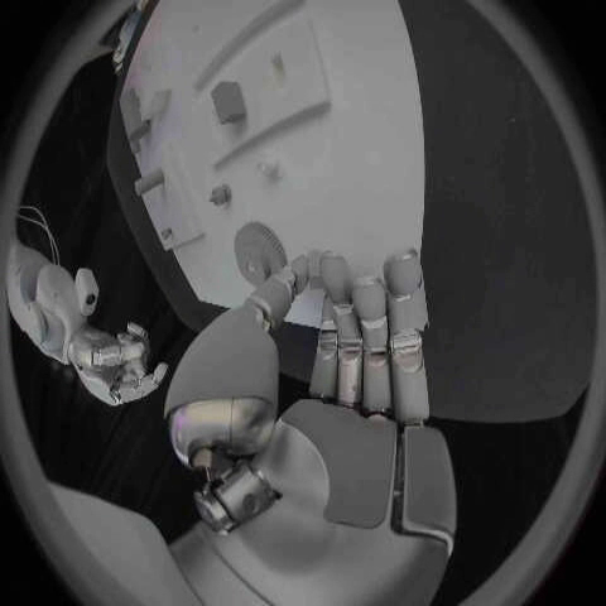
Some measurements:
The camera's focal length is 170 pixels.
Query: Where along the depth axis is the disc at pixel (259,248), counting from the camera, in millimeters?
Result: approximately 147 millimeters
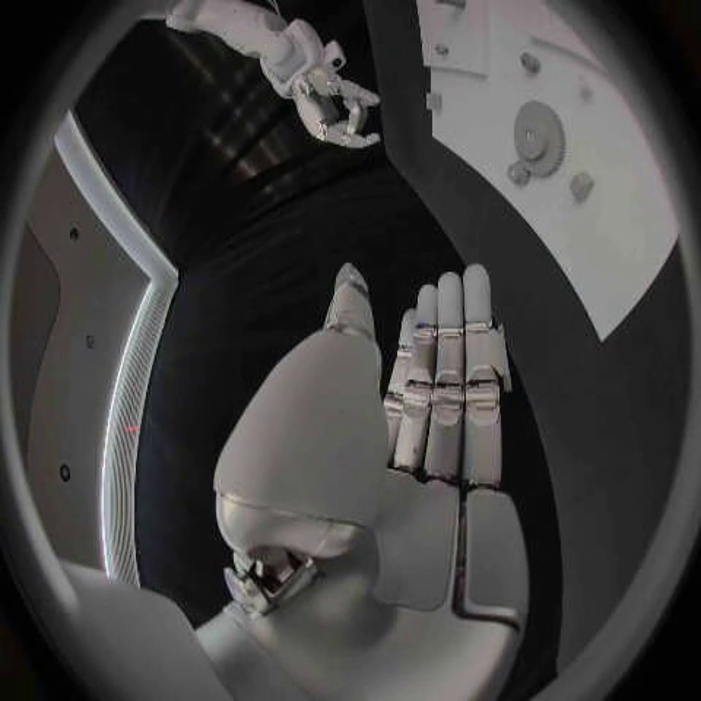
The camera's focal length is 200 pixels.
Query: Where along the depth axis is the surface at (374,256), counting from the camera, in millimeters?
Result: approximately 813 millimeters
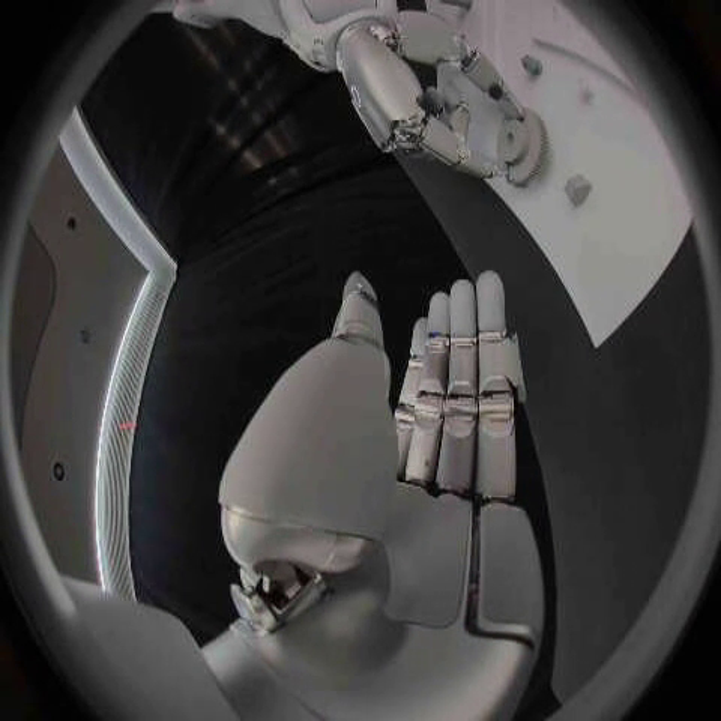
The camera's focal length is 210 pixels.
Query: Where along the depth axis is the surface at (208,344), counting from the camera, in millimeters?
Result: approximately 747 millimeters
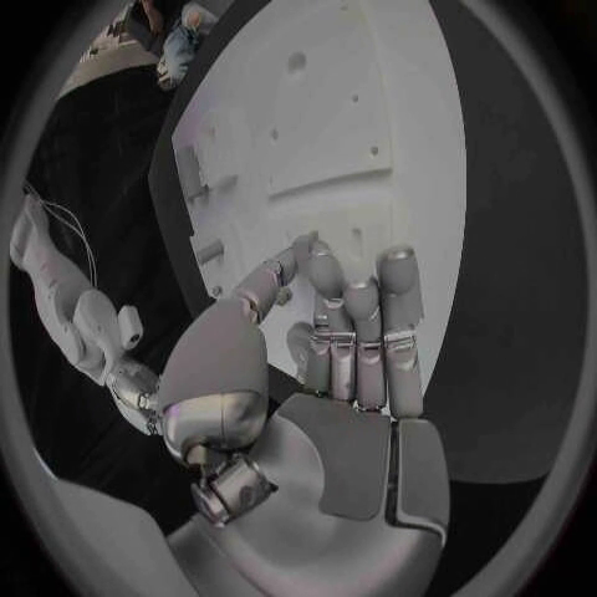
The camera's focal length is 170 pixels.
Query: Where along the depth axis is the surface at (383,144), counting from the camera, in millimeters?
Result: approximately 81 millimeters
